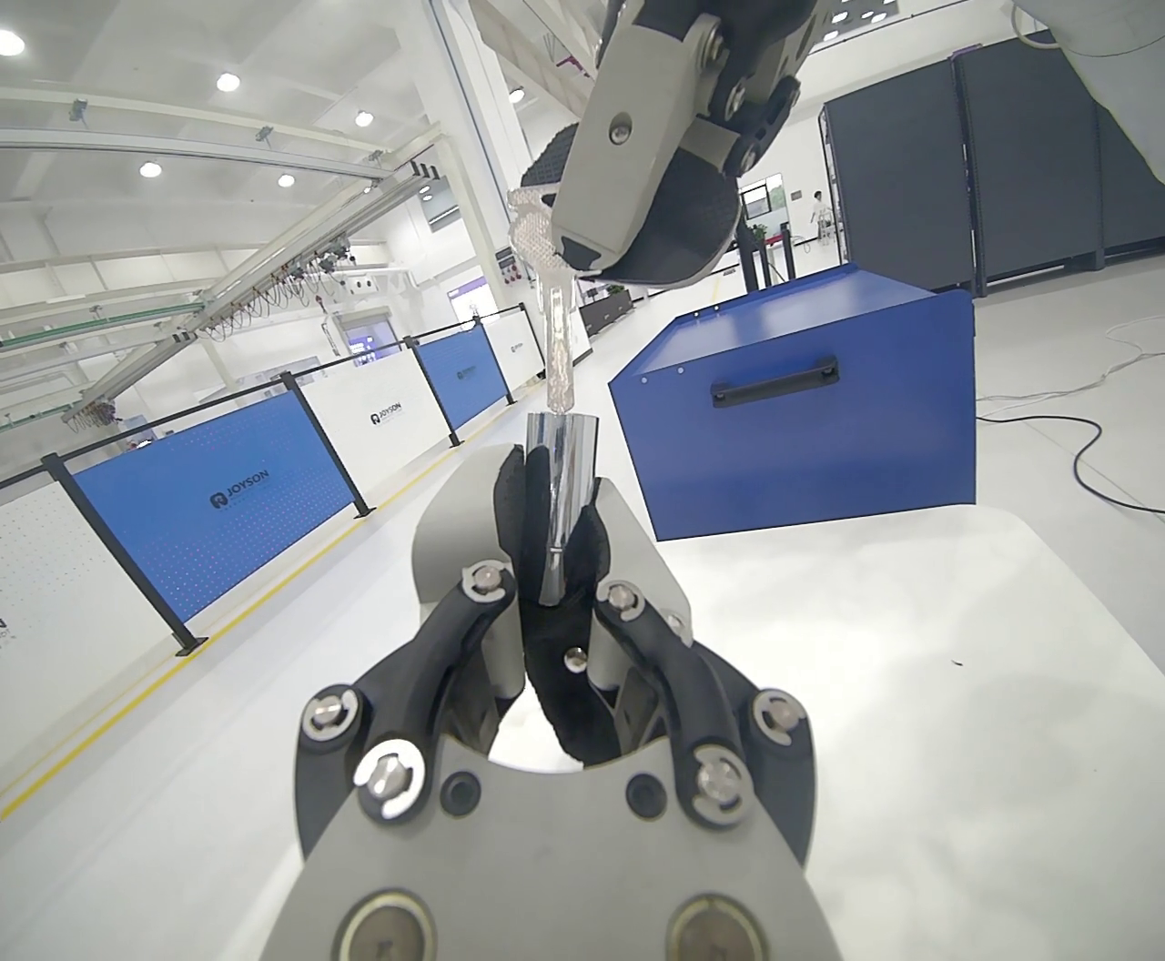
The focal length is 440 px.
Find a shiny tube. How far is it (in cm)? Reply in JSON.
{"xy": [568, 439], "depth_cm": 11.0}
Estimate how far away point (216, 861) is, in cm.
103.4
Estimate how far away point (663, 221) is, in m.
0.112
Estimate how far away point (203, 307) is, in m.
4.956
